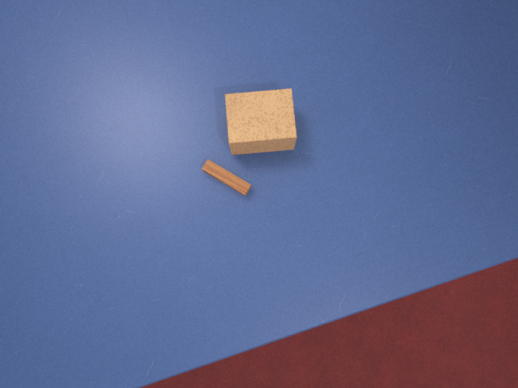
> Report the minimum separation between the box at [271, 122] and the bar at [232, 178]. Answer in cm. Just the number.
2.1
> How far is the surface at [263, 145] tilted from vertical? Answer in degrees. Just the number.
0
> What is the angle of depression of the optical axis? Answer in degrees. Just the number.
80
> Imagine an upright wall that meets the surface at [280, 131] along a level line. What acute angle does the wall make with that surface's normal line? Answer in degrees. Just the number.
0
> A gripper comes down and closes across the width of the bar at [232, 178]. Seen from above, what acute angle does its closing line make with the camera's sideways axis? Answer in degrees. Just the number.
57
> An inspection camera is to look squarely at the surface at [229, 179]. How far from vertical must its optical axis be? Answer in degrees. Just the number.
1
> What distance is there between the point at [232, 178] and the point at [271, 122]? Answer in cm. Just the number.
8.2
